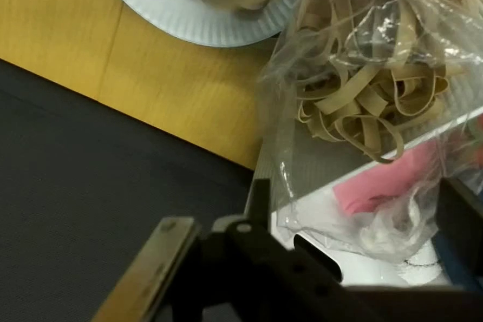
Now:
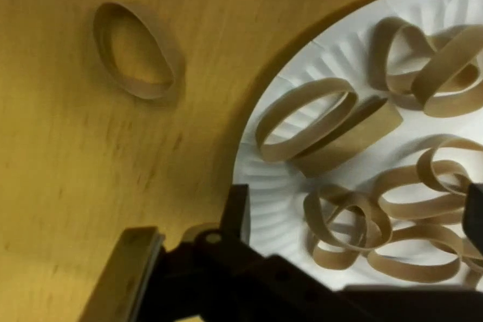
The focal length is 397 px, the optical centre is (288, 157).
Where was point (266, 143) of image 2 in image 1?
out of view
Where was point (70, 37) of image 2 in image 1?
out of view
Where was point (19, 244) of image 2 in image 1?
out of view
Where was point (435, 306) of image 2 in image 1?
on the gripper
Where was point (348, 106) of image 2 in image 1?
out of view
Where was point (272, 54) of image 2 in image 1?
out of view
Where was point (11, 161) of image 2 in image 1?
out of view
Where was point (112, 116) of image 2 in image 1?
out of view
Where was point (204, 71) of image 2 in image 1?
out of view
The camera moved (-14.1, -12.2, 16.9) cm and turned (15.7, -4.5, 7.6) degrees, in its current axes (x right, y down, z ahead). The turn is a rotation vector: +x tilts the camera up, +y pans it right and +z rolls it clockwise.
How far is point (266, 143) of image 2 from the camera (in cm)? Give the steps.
Same point in image 1: out of view, so can't triangulate
Estimated depth ≈ 21.0 cm
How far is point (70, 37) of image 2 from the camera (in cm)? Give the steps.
Same point in image 1: out of view, so can't triangulate
Estimated depth ≈ 19.9 cm
